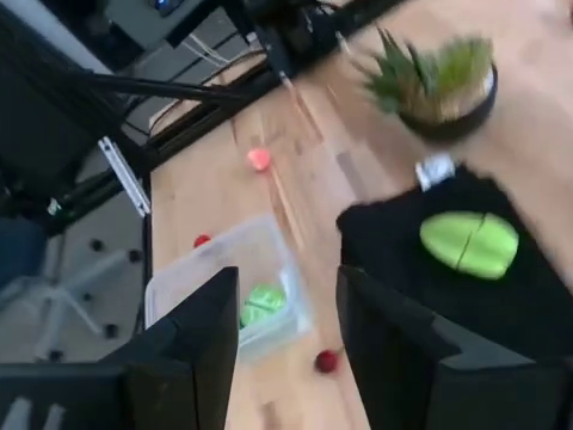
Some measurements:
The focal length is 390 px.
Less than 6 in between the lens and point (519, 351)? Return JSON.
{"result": false}
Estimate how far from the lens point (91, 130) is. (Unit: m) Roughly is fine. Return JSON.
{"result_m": 0.63}
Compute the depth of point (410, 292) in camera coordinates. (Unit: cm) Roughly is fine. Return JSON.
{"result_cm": 36}
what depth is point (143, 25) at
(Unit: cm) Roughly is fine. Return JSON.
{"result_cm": 101}
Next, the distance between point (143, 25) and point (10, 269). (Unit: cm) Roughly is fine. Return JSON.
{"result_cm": 111}
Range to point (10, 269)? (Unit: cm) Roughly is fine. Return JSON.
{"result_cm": 145}
